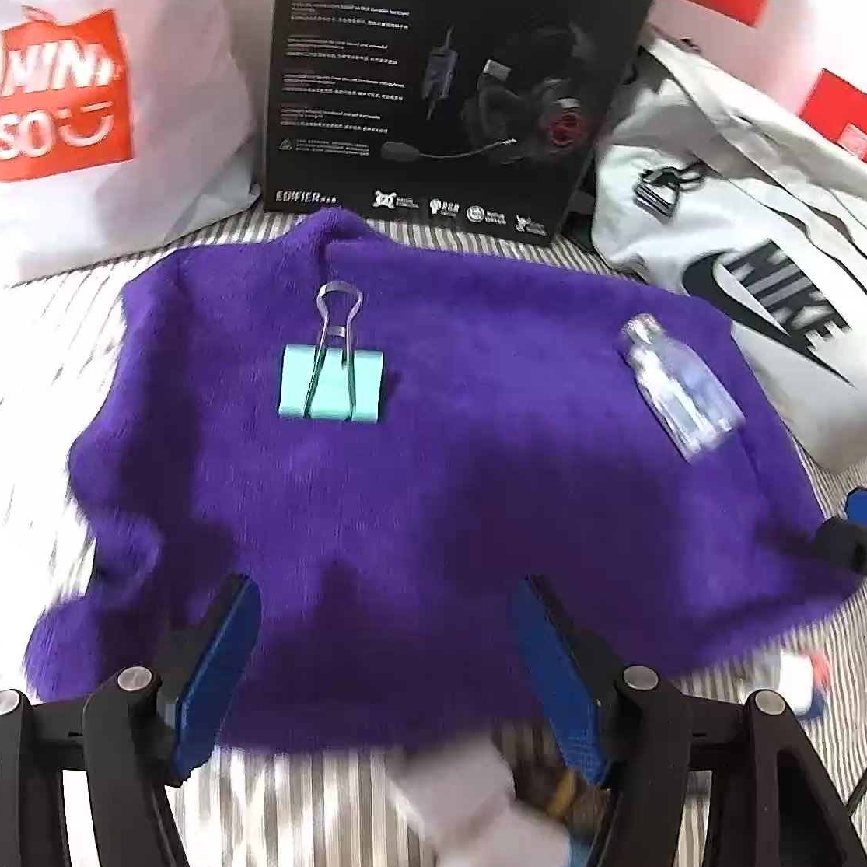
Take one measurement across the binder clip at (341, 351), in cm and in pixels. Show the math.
Physical size: about 3.9 cm
Endpoints: (286, 347), (382, 354)
Apparent size = sqrt((382 - 286)^2 + (354 - 347)^2) = 96 px
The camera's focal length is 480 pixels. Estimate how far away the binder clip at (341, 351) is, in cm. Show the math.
Depth = focal length * physical size / apparent size = 480 * 3.9 / 96 = 19.5 cm
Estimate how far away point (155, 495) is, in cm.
15.0
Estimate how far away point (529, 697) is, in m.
0.147
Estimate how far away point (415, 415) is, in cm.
20.3
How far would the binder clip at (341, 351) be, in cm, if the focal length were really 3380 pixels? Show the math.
Depth = focal length * physical size / apparent size = 3380 * 3.9 / 96 = 137.3 cm
